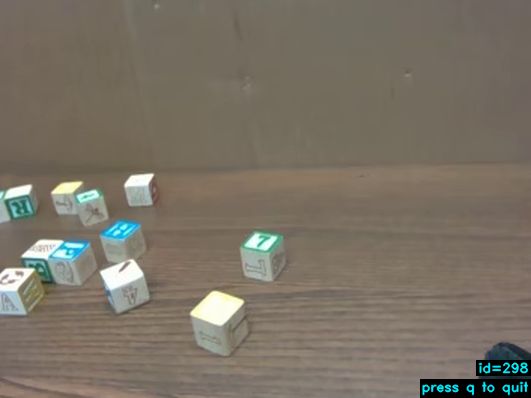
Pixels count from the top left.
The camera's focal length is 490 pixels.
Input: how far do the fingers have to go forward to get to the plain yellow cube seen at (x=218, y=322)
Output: Roughly 200 mm ahead of the tips.
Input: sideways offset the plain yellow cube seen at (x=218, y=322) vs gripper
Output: That's 22 mm left.
